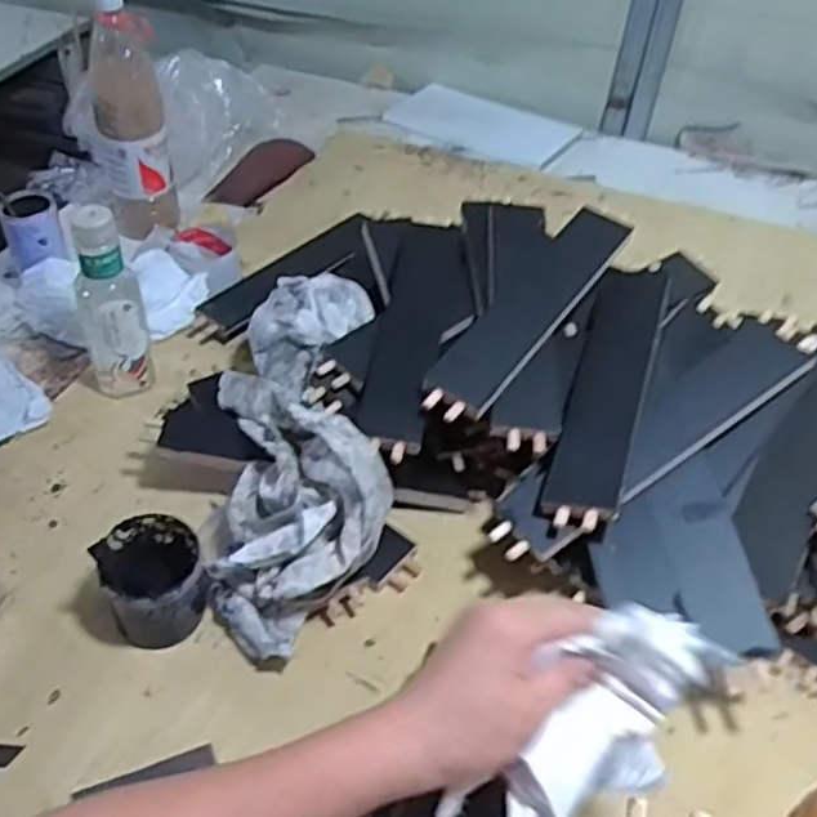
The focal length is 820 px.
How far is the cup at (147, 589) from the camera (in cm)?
63.6
